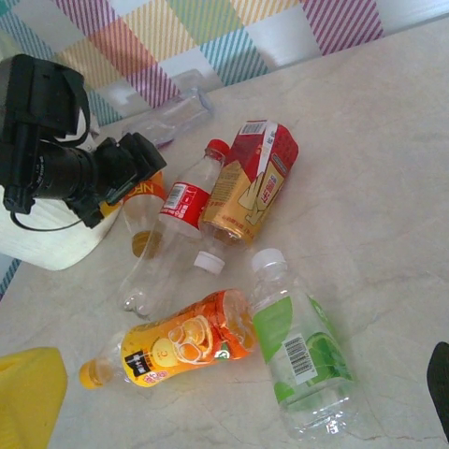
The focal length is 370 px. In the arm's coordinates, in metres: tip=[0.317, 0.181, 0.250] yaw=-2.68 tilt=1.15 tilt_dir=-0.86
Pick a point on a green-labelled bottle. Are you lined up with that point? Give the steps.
Green-labelled bottle: pixel (306, 360)
Going straight down, the gripper lands at: (406, 443)
Gap right in the picture ≈ -0.048 m
Gap up in the picture ≈ 0.050 m
Picture right, in the arm's axes = (cos(yaw), sin(yaw)) = (cos(-2.68), sin(-2.68)) = (-0.895, -0.445)
Picture up, in the arm's axes = (-sin(yaw), cos(yaw)) = (0.445, -0.895)
Move = gap right × picture right + gap up × picture up = -0.048 × (-0.895, -0.445) + 0.050 × (0.445, -0.895) = (0.065, -0.023) m
Target = tip + move = (0.317, 0.181) + (0.065, -0.023) = (0.382, 0.158) m
Distance to move = √(0.065² + (-0.023)²) = 0.069 m
Lined up (within 0.02 m)? 0.069 ≥ 0.02, so no
